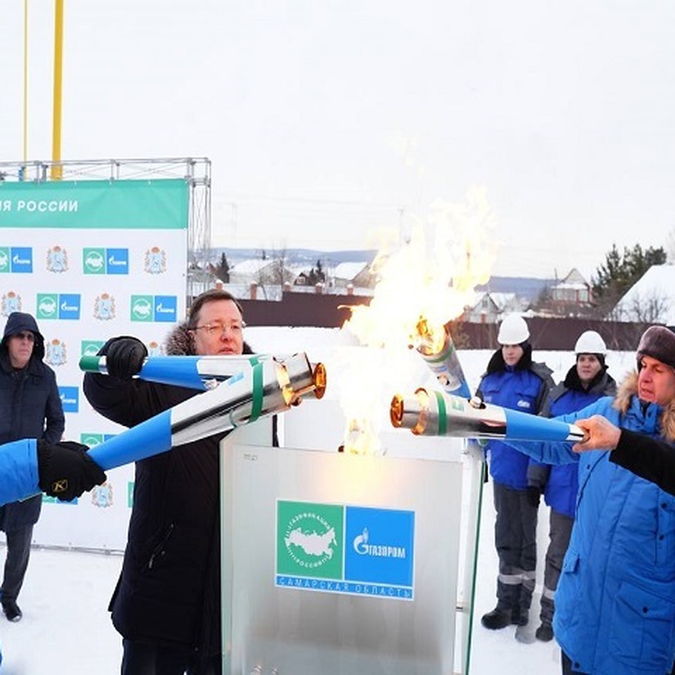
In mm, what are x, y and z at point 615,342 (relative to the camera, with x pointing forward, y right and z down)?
(21203, 8140, 140)

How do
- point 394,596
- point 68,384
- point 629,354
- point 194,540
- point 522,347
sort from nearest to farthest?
1. point 394,596
2. point 194,540
3. point 522,347
4. point 68,384
5. point 629,354

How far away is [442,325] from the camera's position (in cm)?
216

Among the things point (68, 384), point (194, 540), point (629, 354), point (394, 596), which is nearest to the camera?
point (394, 596)

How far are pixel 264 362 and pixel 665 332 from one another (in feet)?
4.74

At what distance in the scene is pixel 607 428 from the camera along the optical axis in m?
2.03

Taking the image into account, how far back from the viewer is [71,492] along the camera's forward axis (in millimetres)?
1794

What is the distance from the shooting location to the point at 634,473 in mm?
2148

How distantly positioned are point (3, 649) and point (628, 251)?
1079 inches

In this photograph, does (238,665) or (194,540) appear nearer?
(238,665)

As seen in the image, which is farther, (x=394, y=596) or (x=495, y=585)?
(x=495, y=585)

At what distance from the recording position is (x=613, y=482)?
2377mm

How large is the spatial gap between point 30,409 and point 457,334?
14.4 meters

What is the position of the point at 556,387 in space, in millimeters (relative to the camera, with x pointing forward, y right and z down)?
(4477, 1350, 311)

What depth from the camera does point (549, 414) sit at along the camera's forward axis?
172 inches

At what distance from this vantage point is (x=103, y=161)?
17.9 ft

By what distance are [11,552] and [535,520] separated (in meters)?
3.31

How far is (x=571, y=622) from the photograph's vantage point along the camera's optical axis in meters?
2.44

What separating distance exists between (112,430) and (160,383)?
3.27m

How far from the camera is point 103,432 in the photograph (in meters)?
5.52

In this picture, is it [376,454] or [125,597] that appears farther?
[125,597]

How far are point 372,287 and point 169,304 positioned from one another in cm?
354

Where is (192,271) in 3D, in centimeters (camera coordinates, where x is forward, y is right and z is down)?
(537, -108, -49)
